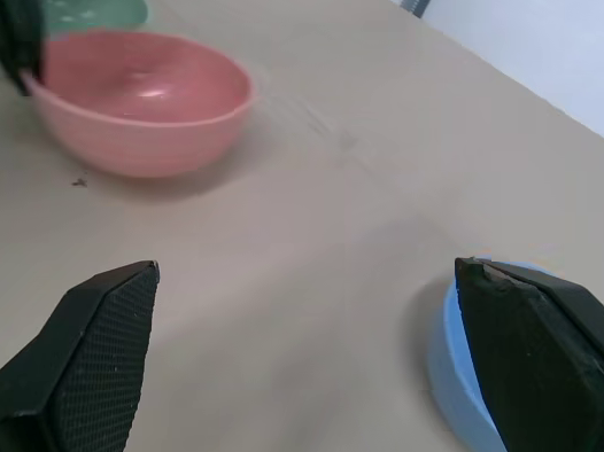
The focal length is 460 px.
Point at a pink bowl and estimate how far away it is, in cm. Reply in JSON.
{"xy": [145, 104], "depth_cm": 34.2}
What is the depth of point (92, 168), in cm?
29.4
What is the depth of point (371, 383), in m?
0.25
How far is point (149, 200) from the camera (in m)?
0.29
